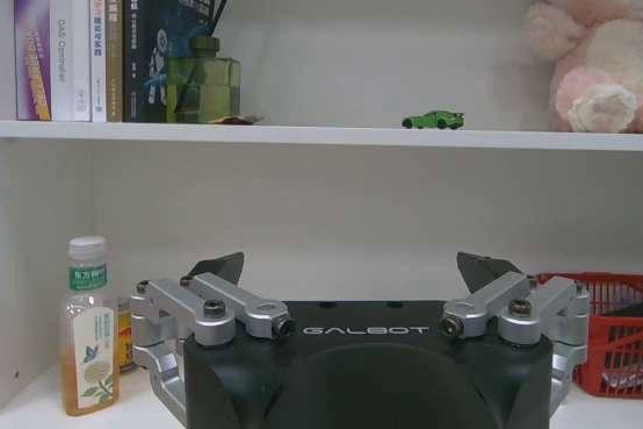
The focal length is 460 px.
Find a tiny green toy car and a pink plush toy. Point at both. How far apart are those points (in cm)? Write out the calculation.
Tiny green toy car: pixel (435, 120), depth ≈ 59.2 cm
Pink plush toy: pixel (606, 22), depth ≈ 62.5 cm
Gap across the image ≈ 28.1 cm
Depth gap = 62.5 - 59.2 = 3.3 cm
Straight-line distance = √(gap across the image² + depth gap²) = √(28.1² + 3.3²) = 28.3 cm
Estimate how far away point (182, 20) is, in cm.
64.5
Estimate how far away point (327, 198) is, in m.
0.749
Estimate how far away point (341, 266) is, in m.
0.757
